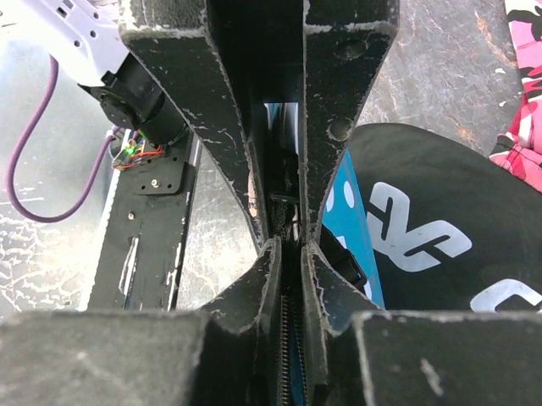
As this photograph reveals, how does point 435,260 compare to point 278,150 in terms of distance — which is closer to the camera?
point 278,150

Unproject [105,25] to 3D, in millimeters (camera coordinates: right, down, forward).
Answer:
(-162, -175, 370)

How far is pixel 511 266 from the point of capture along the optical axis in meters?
0.315

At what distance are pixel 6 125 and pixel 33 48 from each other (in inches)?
6.63

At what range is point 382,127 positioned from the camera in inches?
16.22

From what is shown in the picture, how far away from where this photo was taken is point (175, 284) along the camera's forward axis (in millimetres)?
446

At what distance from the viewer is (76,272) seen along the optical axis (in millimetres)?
492

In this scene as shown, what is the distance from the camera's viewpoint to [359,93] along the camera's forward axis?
102 millimetres

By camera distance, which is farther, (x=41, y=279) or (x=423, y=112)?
(x=41, y=279)

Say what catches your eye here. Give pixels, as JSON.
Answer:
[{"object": "zipper tape", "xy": [284, 338]}]

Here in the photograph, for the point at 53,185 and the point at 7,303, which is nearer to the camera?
the point at 7,303

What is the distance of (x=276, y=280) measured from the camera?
4.18 inches

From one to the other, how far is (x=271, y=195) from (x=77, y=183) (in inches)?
19.54

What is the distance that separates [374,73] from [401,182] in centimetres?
30.9

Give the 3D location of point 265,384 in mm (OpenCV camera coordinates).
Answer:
(-1, 42, 84)

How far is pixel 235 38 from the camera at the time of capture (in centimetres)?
10.7

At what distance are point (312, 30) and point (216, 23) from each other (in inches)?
1.05

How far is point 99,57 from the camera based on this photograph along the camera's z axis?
14.65 inches
